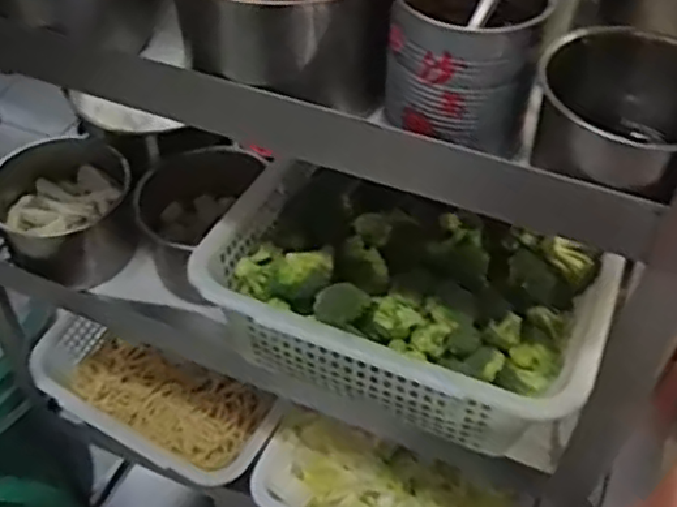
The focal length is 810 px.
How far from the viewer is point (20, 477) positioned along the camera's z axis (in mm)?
1182

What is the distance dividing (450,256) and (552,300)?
10.6 centimetres

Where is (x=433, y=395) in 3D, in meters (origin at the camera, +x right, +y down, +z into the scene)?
(0.076, 0.113, 0.656)

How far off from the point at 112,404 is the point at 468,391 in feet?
1.883

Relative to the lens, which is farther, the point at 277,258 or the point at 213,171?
the point at 213,171

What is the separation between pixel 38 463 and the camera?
1200 mm

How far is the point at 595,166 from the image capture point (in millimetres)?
492

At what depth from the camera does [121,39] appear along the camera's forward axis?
60.8cm

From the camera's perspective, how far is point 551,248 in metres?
0.774

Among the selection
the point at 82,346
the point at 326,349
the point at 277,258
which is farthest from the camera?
the point at 82,346

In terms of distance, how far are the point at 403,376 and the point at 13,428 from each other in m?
0.718

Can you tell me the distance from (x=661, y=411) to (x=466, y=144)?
45.4cm

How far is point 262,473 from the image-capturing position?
3.147ft

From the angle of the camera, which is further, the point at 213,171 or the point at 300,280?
the point at 213,171

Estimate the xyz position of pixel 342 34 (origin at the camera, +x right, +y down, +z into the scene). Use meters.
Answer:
(0.003, -0.148, 0.545)

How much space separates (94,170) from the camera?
907 mm

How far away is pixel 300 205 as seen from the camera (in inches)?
32.11

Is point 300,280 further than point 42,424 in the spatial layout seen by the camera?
No

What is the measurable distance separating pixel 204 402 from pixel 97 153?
0.335 m

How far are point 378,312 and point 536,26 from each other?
305mm

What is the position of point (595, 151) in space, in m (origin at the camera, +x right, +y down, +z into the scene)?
(0.154, -0.061, 0.489)

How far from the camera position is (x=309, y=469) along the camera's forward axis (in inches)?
37.56

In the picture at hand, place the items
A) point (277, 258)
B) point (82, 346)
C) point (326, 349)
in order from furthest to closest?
point (82, 346) → point (277, 258) → point (326, 349)
